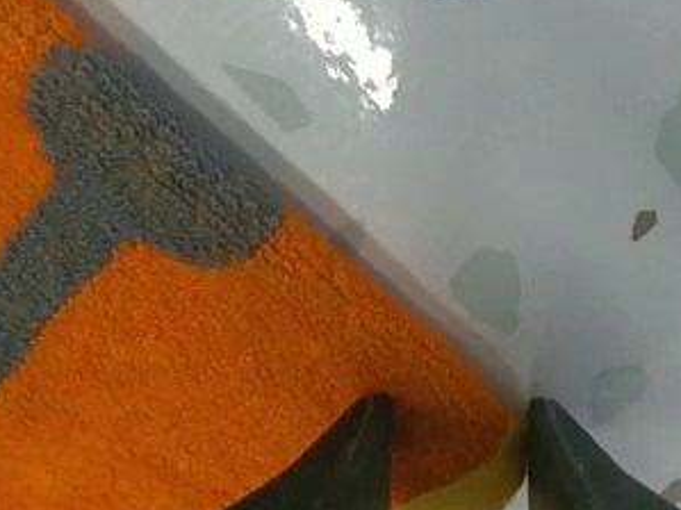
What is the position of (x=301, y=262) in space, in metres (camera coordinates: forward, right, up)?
(0.141, -0.006, -0.001)

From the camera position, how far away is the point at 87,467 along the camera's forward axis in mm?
169

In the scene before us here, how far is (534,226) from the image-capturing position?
13.1 centimetres

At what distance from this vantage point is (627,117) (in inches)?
4.72

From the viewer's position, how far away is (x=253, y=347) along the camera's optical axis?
149 mm

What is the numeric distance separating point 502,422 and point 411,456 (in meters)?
0.017

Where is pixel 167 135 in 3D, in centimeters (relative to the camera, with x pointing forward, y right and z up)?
(13.7, -2.5, 1.7)

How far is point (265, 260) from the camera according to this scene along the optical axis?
0.141 meters

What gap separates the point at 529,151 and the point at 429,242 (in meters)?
0.021

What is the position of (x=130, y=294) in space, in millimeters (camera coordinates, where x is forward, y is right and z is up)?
(149, -33, -7)

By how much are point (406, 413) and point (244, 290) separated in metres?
0.033

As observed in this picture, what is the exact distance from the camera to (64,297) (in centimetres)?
15.2

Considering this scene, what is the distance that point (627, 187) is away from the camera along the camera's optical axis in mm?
124

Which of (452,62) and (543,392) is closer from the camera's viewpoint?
(452,62)

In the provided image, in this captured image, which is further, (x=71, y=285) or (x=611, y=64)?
(x=71, y=285)

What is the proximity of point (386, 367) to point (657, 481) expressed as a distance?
5.1 cm

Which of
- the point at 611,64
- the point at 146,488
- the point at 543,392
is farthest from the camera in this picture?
the point at 146,488

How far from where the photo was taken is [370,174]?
133 mm

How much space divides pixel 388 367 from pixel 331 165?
3.5cm

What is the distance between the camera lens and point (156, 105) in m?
0.136

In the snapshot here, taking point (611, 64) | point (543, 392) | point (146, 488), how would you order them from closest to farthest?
point (611, 64), point (543, 392), point (146, 488)

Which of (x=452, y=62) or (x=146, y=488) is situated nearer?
(x=452, y=62)
